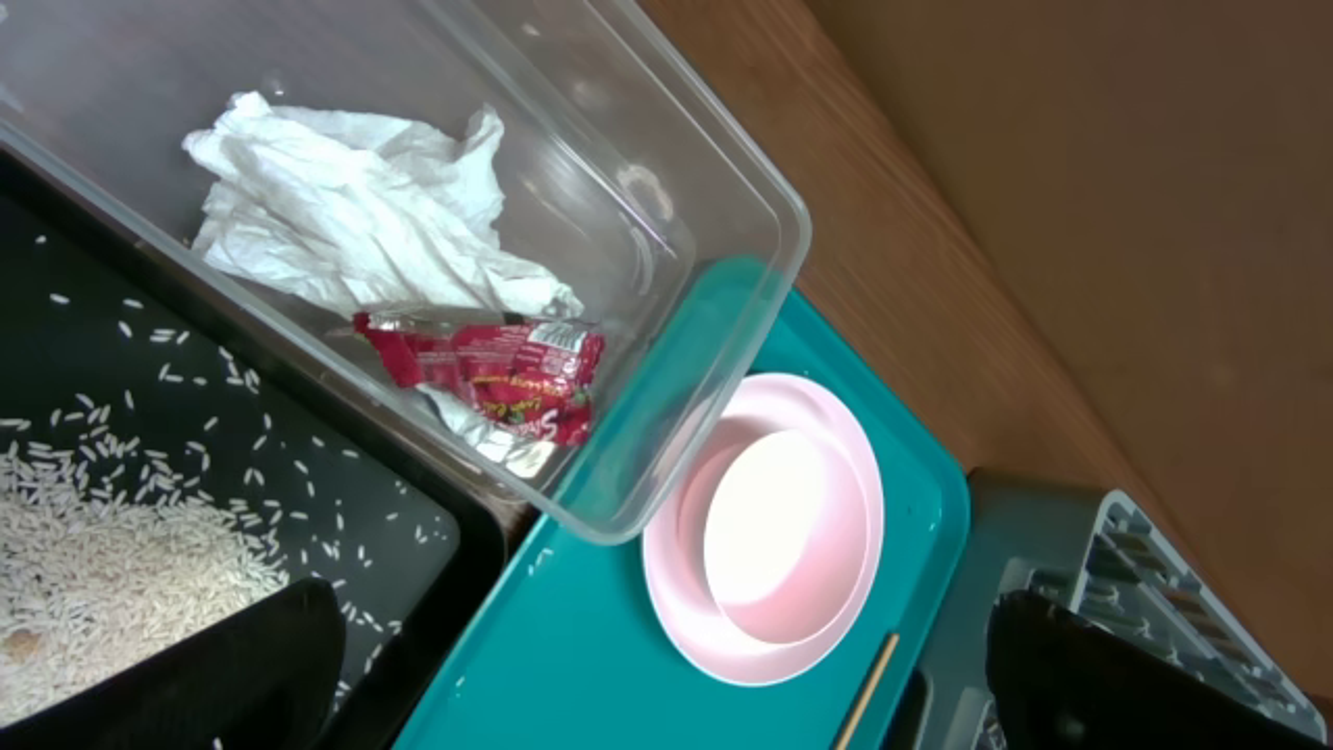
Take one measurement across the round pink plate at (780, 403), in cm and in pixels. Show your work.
Real span: about 18.5 cm
Edges: (692, 663), (853, 418)
Span in pixels = sqrt((853 - 692)^2 + (663 - 418)^2) = 293 px
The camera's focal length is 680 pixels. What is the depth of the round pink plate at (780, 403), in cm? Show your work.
Distance from the camera = focal length * real span / span in pixels = 680 * 18.5 / 293 = 42.9 cm
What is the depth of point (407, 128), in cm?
30.6
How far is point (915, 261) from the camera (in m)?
0.522
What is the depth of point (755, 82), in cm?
44.5
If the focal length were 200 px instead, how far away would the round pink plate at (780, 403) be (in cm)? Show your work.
Distance from the camera = focal length * real span / span in pixels = 200 * 18.5 / 293 = 12.6 cm
